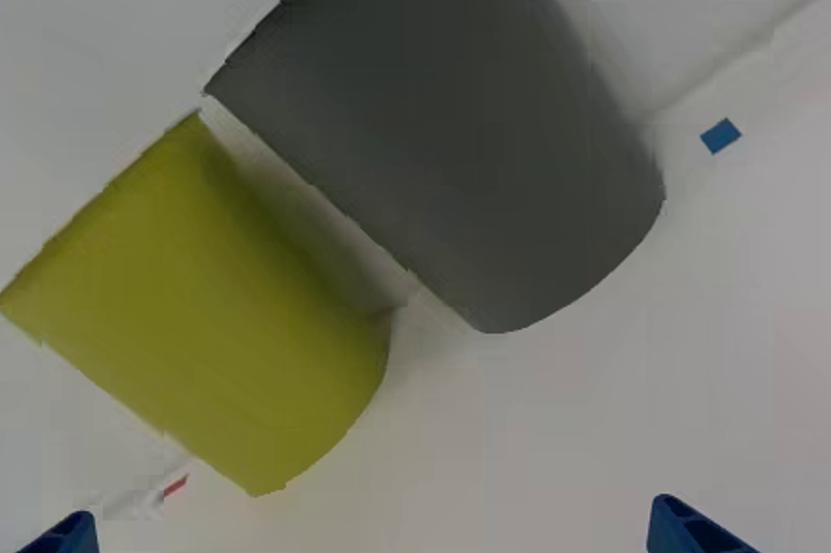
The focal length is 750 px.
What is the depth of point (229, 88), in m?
0.396
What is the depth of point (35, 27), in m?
0.557
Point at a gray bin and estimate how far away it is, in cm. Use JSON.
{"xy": [429, 75], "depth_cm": 37.3}
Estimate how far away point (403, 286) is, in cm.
65.3
